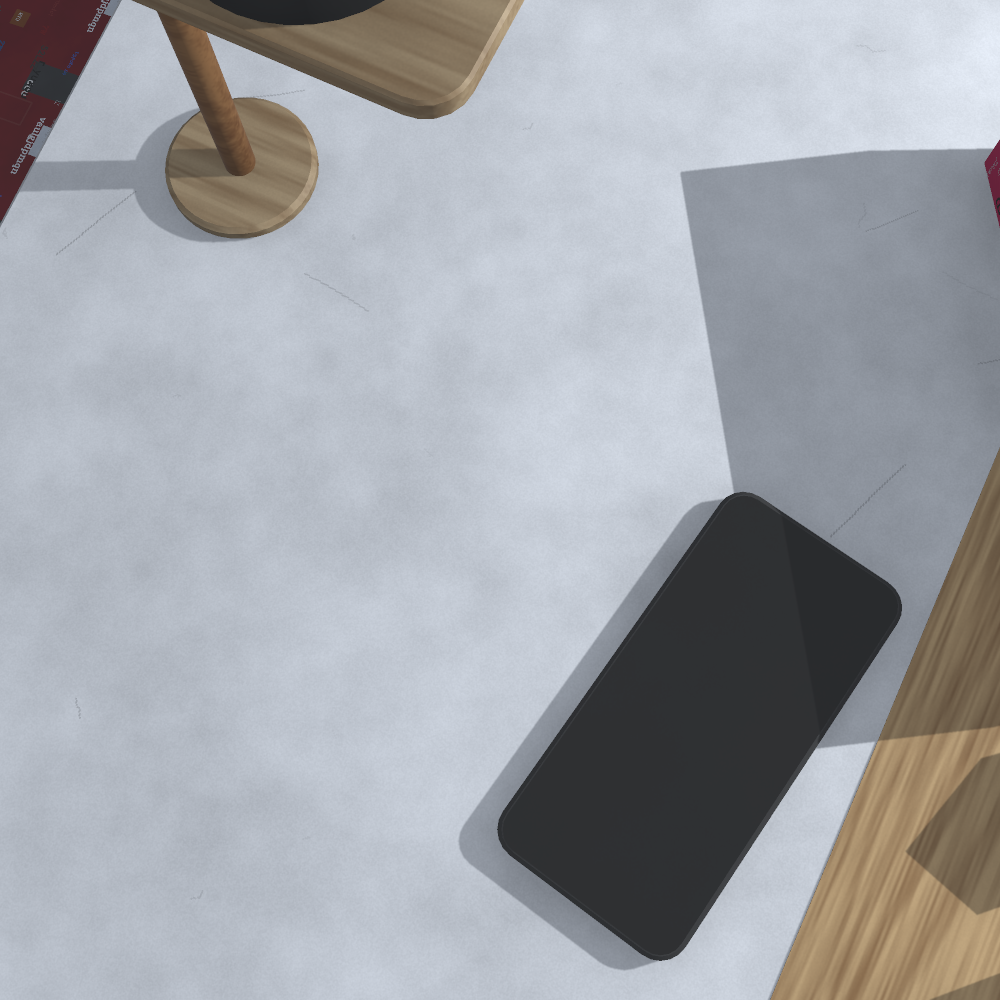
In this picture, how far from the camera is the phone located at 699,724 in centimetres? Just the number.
46.0
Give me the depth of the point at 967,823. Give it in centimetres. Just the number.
45.7
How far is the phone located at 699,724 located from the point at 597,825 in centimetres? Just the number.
5.1
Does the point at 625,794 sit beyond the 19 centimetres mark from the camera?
yes
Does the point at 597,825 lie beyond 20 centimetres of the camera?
yes
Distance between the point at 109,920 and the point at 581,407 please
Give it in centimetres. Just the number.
25.3
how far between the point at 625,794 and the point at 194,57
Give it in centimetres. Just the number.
29.5
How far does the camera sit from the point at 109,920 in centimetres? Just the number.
45.4
